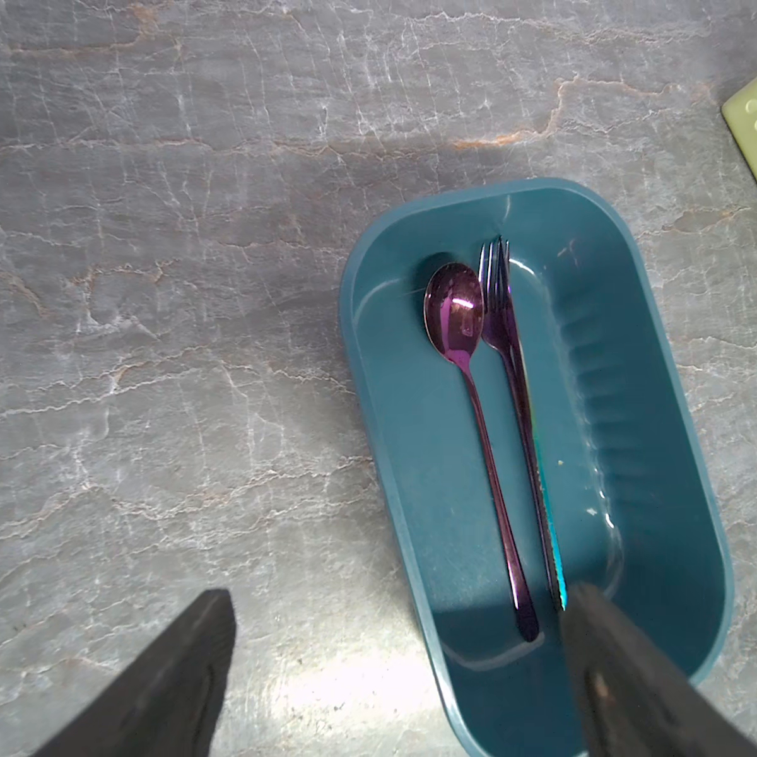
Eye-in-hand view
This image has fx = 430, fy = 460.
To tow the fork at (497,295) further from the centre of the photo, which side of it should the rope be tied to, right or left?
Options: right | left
right

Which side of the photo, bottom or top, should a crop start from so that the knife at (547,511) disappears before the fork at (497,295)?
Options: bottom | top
bottom

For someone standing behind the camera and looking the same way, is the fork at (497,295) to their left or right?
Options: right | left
right

